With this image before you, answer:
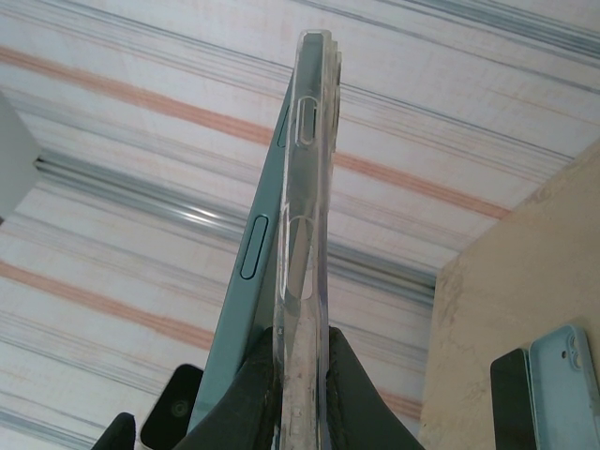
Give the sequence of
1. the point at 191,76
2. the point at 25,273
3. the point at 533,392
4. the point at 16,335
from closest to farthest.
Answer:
1. the point at 533,392
2. the point at 191,76
3. the point at 16,335
4. the point at 25,273

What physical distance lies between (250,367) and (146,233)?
817mm

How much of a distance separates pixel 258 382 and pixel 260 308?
25 mm

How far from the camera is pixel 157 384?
683 millimetres

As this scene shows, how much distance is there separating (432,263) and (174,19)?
2.079 feet

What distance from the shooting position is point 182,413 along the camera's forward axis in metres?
0.18

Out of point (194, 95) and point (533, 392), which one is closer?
point (533, 392)

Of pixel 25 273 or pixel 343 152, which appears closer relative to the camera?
pixel 343 152

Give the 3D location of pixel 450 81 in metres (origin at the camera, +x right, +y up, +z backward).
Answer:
(0.176, 0.163, -0.423)

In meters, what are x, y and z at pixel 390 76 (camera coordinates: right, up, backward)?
(0.111, 0.176, -0.442)

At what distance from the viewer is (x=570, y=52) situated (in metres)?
0.36

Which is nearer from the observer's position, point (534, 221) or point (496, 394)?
point (496, 394)

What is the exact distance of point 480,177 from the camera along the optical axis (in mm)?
533

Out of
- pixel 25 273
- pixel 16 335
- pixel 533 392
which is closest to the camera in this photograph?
pixel 533 392

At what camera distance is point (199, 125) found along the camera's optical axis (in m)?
0.62

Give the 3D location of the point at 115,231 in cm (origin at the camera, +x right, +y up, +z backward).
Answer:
(-40.6, -1.9, -81.9)

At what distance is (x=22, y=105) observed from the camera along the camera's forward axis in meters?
0.73

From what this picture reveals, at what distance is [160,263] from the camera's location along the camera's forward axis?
2.608 ft

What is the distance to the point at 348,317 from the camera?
78.3 centimetres

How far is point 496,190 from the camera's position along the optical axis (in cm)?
54.4

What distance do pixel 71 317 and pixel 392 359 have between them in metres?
0.65

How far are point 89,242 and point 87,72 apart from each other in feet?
1.22

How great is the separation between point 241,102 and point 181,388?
1.480 feet
